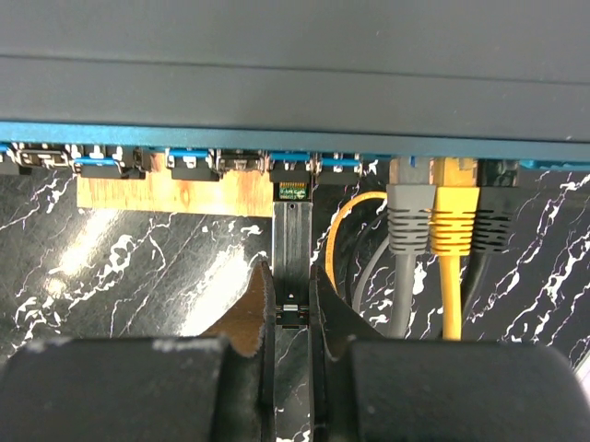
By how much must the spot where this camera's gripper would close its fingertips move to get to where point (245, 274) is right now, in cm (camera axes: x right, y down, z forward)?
(-6.0, 3.9, 27.3)

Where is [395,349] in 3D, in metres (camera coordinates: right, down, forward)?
(0.009, 0.012, 0.033)

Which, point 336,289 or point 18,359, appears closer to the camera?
point 18,359

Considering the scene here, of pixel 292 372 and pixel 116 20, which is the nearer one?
pixel 116 20

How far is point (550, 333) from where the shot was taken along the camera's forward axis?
1.539ft

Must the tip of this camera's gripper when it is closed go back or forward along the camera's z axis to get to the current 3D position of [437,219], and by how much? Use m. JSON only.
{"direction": "back", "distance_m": 0.034}

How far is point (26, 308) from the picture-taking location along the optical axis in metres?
0.40

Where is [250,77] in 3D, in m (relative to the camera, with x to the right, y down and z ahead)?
(-0.013, -0.038, 0.094)

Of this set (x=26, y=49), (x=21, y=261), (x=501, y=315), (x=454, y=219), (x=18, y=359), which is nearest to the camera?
(x=18, y=359)

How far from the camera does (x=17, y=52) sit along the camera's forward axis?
0.292 ft

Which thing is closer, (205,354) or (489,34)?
(205,354)

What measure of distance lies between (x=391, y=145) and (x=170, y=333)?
397mm

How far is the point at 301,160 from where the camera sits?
0.11 metres

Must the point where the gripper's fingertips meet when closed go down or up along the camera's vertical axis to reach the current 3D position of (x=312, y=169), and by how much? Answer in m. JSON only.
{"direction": "up", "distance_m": 0.036}

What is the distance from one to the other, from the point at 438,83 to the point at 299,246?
0.225 ft

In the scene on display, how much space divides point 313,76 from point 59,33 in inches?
2.54

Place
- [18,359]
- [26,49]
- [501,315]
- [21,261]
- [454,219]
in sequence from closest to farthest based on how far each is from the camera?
1. [18,359]
2. [26,49]
3. [454,219]
4. [21,261]
5. [501,315]

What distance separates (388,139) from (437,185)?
1.06 inches

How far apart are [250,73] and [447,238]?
0.08 meters

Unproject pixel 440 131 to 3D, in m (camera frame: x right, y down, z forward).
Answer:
(0.039, -0.026, 0.099)

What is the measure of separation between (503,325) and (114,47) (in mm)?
515

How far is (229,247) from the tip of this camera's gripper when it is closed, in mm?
279

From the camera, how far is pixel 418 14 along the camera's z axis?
93mm

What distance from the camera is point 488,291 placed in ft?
1.49

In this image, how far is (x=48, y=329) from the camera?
407mm

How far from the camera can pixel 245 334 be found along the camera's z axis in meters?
0.08

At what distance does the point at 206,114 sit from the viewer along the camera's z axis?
95 millimetres
